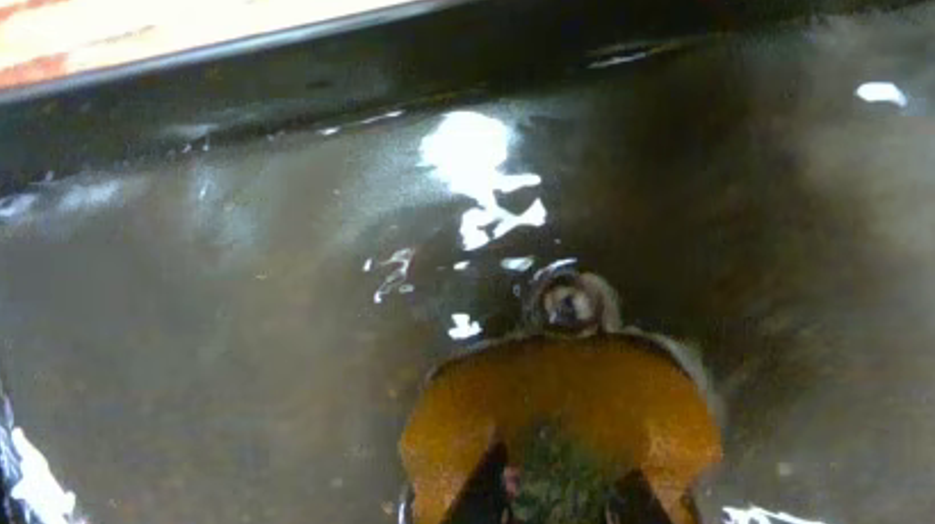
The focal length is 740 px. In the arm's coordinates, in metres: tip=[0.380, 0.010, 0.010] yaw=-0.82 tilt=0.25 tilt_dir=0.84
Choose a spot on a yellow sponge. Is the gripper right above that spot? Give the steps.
Yellow sponge: at (557, 408)
Going straight down, the gripper lands at: (552, 484)
Gap right in the image ≈ 0.000 m
Gap up in the image ≈ 0.013 m
Image right, in the arm's axes = (cos(yaw), sin(yaw)) = (cos(-0.82), sin(-0.82)) = (0.682, -0.731)
Image up, in the arm's axes = (-sin(yaw), cos(yaw)) = (0.731, 0.682)
Move = gap right × image right + gap up × image up = 0.000 × (0.682, -0.731) + 0.013 × (0.731, 0.682) = (0.010, 0.009) m
Goal = tip + move = (0.380, 0.010) + (0.010, 0.009) = (0.390, 0.019) m
Length of the move = √(0.010² + 0.009²) = 0.013 m
Lined up (within 0.02 m)? 0.013 < 0.02, so yes
